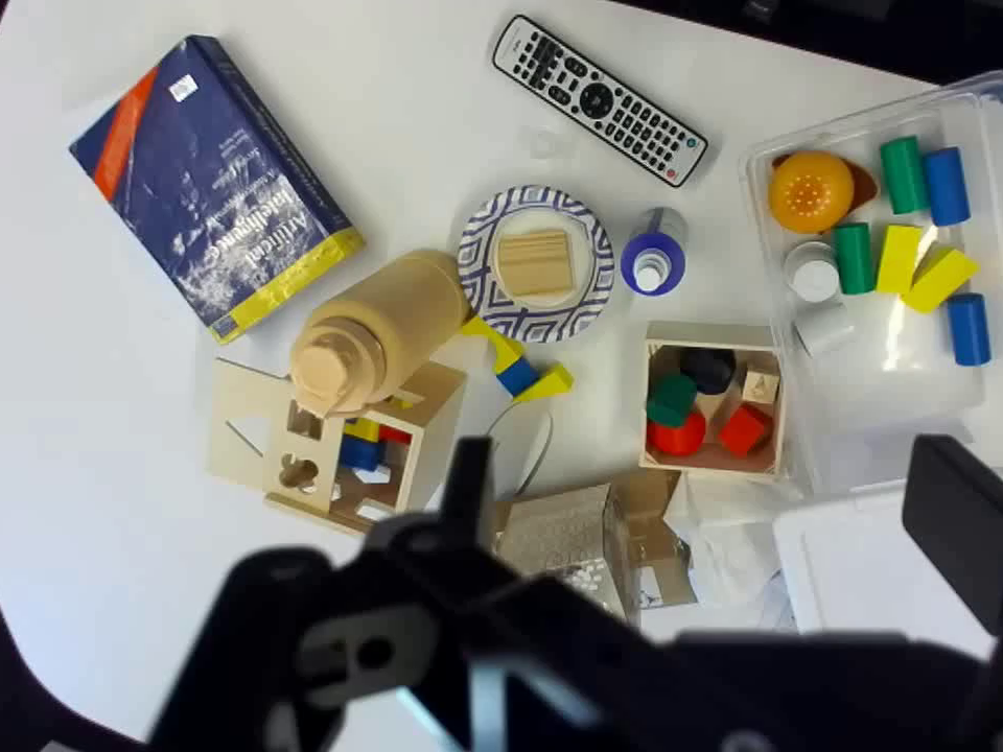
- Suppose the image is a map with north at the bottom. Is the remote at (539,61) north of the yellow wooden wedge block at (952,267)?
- No
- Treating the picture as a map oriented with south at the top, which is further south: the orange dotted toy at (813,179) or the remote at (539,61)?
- The remote
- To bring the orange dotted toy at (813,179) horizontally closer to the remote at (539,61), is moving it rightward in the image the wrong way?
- Yes
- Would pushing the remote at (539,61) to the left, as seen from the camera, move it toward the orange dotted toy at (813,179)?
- No
